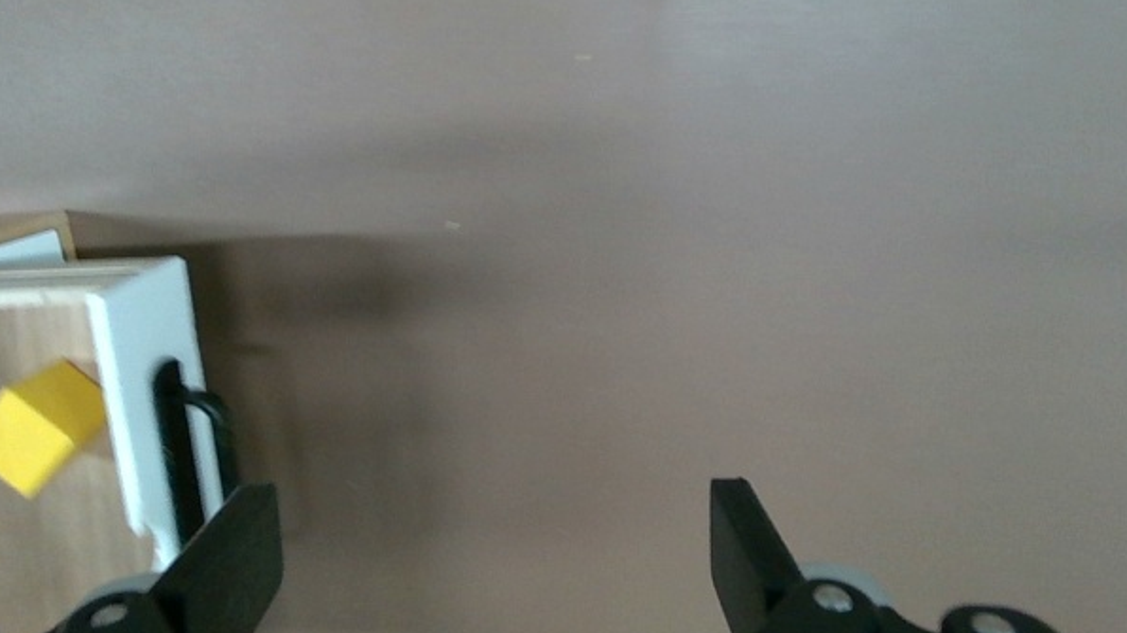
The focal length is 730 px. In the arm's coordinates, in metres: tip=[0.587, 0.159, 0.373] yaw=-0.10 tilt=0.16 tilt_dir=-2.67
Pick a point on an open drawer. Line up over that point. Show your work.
Open drawer: at (156, 337)
Where the gripper would land: (593, 203)
Gap right in the picture: about -0.245 m
Gap up in the picture: about -0.054 m
Picture right, in the arm's axes = (cos(yaw), sin(yaw)) = (cos(-0.10), sin(-0.10)) = (0.995, -0.100)
Picture up, in the arm's axes = (-sin(yaw), cos(yaw)) = (0.100, 0.995)
Move = gap right * picture right + gap up * picture up = -0.245 * (0.995, -0.100) + (-0.054) * (0.100, 0.995) = (-0.249, -0.029) m
New position = tip + move = (0.587, 0.159) + (-0.249, -0.029) = (0.338, 0.130) m
Distance to move = sqrt((-0.249)^2 + (-0.029)^2) = 0.251 m
Already lined up (within 0.02 m)? 0.251 >= 0.02, so no
